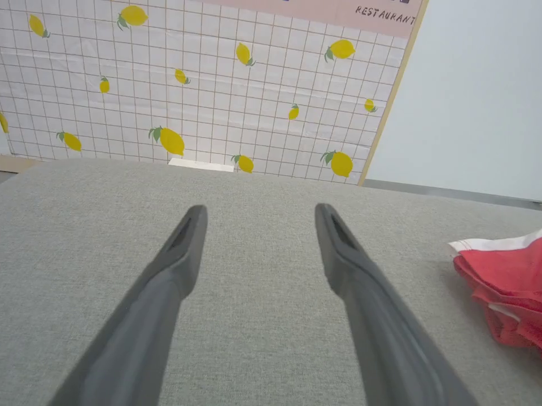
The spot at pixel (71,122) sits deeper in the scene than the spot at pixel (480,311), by 578 mm.
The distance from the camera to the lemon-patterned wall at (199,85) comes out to 821 mm.
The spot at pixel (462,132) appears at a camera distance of 1120 mm.
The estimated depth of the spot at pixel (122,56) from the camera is 758 mm.
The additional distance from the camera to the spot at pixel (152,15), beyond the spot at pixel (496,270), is 440 mm.
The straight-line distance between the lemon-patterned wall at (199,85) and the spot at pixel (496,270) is 820 mm.
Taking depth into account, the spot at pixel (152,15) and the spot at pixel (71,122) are 442 mm apart.
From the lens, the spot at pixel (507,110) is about 1081 mm away.
